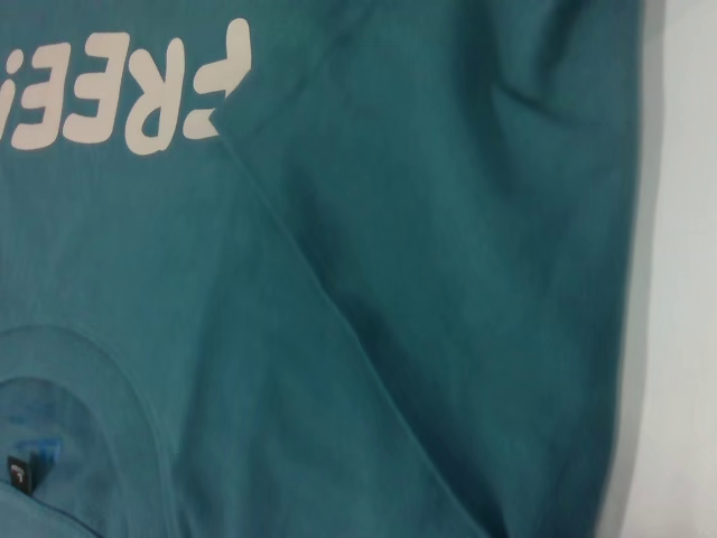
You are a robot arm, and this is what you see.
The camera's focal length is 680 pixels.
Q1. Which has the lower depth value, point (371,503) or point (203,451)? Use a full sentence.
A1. For point (371,503) versus point (203,451), closer to the camera is point (371,503).

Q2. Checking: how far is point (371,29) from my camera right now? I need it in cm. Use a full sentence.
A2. From the lens, point (371,29) is about 24.7 cm away.

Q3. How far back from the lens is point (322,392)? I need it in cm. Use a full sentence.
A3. In this image, the depth of point (322,392) is roughly 23.3 cm.

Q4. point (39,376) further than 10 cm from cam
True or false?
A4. true

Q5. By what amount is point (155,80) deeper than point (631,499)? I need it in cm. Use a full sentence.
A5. Relative to point (631,499), point (155,80) is further back by 11.5 cm.

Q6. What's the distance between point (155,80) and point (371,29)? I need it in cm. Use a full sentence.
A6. In the real scene, point (155,80) and point (371,29) are separated by 11.0 cm, point to point.

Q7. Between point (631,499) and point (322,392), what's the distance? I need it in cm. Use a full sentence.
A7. The estimated distance from point (322,392) to point (631,499) is 10.1 cm.

